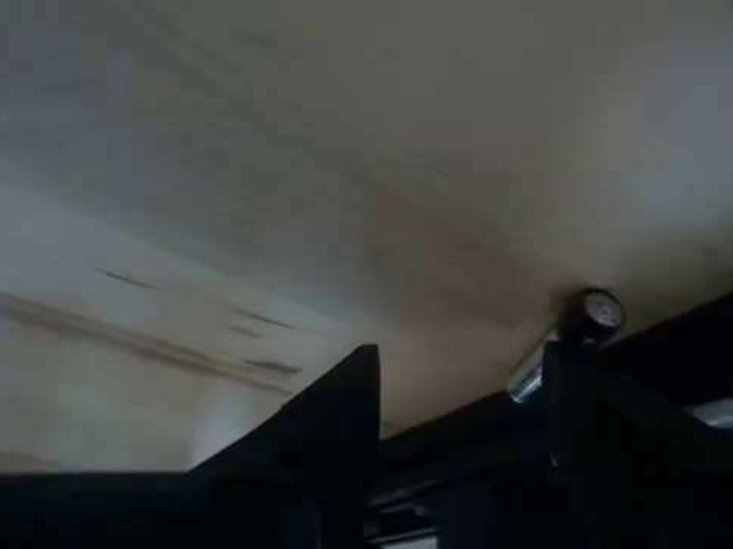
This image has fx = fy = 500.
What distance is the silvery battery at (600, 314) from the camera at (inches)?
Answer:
4.0 in.
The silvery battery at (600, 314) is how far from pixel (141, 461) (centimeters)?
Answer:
20.4 cm.
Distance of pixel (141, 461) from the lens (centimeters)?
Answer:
22.3 cm.
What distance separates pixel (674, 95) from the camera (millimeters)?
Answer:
66 mm.
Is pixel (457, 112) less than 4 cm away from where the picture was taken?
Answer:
No.
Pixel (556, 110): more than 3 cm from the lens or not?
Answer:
Yes.
